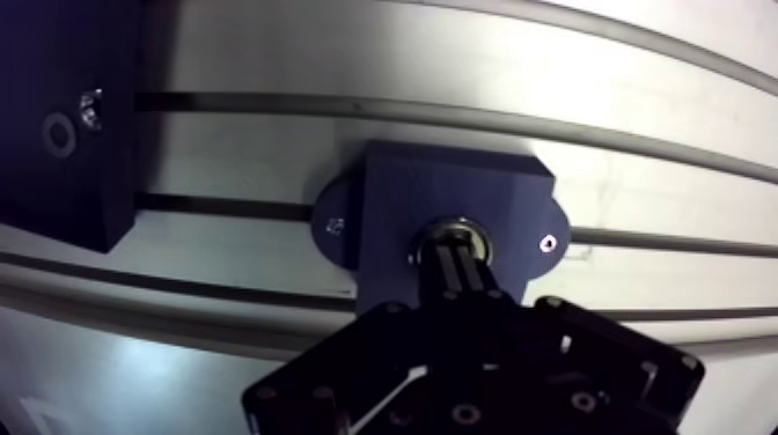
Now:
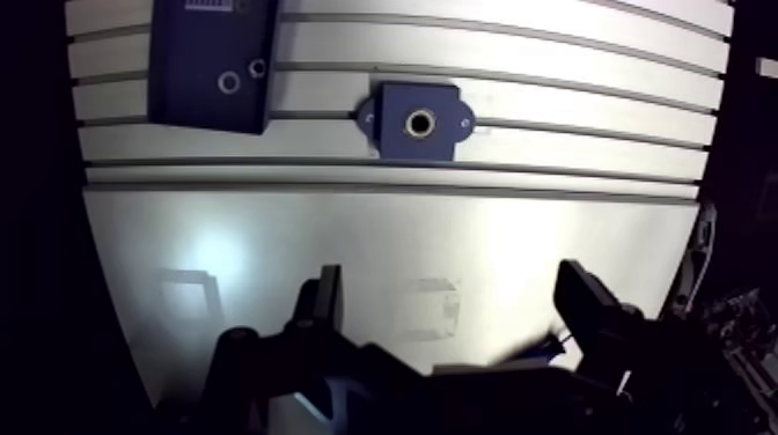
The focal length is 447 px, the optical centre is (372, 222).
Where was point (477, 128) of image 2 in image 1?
[570, 250]
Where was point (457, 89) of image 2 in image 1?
[548, 175]
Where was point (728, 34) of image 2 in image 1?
out of view
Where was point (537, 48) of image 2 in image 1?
[699, 87]
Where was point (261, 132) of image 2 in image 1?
[107, 249]
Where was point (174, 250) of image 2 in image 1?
[45, 384]
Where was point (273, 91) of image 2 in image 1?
[140, 153]
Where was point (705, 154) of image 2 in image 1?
out of view
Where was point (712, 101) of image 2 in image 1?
out of view
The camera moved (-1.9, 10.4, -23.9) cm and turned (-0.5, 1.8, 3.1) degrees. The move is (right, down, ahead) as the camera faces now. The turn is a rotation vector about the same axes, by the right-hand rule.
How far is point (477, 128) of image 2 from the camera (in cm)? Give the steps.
Same point in image 1: (570, 250)
Lens distortion: too large to triangulate
Depth ≈ 45.0 cm
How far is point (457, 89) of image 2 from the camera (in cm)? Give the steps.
Same point in image 1: (548, 175)
Lens distortion: too large to triangulate
Depth ≈ 40.7 cm
